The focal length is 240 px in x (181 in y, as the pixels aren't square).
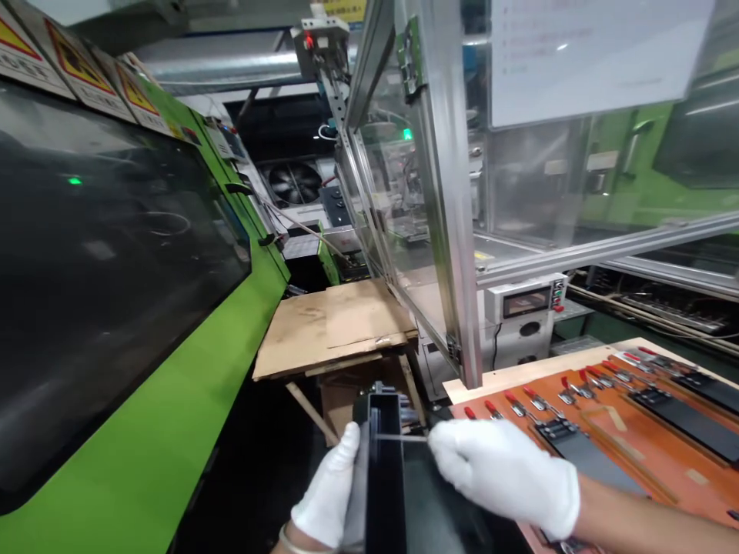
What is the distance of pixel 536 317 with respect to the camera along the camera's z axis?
108.0cm

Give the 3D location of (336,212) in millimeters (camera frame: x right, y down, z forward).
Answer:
(-571, -1494, 4281)

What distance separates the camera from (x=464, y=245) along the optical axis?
275 mm

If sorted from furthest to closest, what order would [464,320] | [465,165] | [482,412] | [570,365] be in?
[570,365], [482,412], [464,320], [465,165]

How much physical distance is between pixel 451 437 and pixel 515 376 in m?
0.78

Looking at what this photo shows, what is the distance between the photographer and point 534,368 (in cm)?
84.5

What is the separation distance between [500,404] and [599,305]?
1967 mm

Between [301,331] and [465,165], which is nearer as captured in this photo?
[465,165]

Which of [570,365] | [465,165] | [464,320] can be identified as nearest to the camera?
[465,165]

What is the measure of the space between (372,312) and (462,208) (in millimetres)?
695

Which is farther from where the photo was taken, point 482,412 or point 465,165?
point 482,412

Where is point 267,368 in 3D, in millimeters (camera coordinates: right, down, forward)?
(-285, 344, 710)

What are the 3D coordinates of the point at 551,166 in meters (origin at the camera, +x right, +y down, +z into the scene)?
(0.644, -0.522, 0.814)

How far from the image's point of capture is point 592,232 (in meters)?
1.87

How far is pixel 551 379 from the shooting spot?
72.6 cm

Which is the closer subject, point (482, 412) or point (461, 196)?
point (461, 196)

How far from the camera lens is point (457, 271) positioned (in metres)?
0.29

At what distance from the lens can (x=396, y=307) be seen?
2.930 ft

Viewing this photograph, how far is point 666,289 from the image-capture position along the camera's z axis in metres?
1.45

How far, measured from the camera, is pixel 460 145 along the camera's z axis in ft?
0.71

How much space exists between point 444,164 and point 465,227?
84mm

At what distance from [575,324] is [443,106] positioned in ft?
5.87

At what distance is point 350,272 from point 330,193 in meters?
1.85
